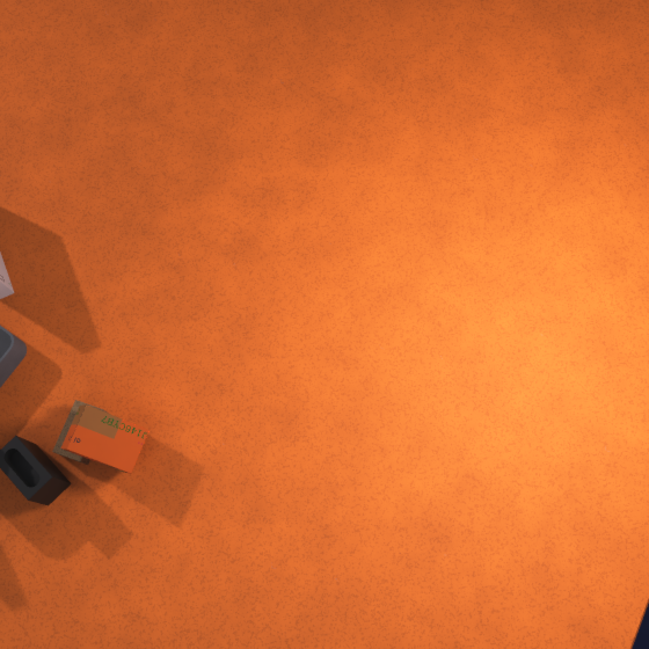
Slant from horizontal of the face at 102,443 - 31 degrees
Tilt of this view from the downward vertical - 19 degrees
